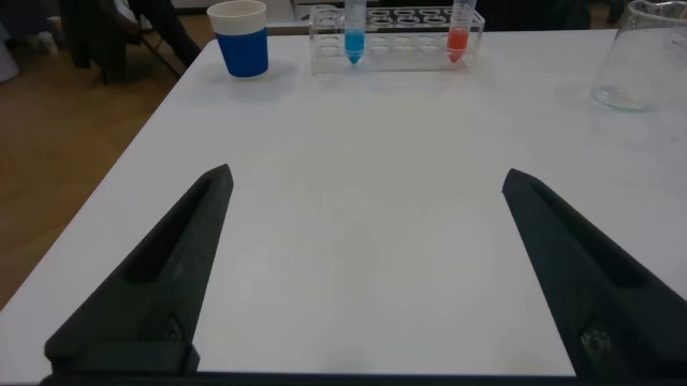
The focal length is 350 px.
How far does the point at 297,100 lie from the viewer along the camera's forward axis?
454 millimetres

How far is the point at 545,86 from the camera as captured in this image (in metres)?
0.470

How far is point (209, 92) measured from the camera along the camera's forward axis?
473 millimetres

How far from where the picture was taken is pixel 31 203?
53.80 inches

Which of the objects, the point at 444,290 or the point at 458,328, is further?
the point at 444,290

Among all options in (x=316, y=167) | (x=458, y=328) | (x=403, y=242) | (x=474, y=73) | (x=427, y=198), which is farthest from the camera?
(x=474, y=73)

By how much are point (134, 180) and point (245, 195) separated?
118 mm

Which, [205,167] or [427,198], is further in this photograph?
[205,167]

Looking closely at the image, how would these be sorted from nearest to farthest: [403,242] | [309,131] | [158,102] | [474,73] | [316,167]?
[403,242] < [316,167] < [309,131] < [474,73] < [158,102]

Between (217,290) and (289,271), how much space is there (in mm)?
54

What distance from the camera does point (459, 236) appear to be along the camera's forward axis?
285 mm

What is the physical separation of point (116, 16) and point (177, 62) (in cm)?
60.1

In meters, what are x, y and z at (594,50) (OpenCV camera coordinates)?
(0.413, -0.227, 0.552)

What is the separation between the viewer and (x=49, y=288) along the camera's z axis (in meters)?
0.256

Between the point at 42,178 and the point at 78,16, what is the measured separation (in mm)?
974

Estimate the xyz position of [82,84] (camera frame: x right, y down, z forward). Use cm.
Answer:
(-158.9, -66.9, 213.3)

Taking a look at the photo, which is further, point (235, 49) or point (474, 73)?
point (474, 73)

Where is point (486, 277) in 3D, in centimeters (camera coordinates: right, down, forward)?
(11.1, 6.4, 25.7)

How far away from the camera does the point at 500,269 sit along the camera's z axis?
26.1 cm

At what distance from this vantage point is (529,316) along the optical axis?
0.234 metres

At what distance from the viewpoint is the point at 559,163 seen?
35.0cm

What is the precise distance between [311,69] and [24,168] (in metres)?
1.713

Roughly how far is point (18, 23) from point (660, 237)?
368.0cm
